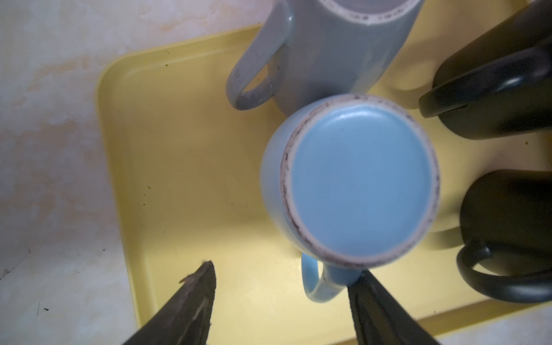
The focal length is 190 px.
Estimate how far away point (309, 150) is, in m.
0.066
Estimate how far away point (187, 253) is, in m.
0.163
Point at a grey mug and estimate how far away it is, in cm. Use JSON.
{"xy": [323, 54], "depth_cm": 8.6}
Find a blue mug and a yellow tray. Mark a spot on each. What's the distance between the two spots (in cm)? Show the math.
Blue mug: at (352, 182), depth ≈ 6.8 cm
Yellow tray: at (179, 149), depth ≈ 16.5 cm
Gap across the image ≈ 11.3 cm
Depth gap = 16.5 - 6.8 = 9.7 cm
Distance = √(gap across the image² + depth gap²) = √(11.3² + 9.7²) = 14.9 cm
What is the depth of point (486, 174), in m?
0.173
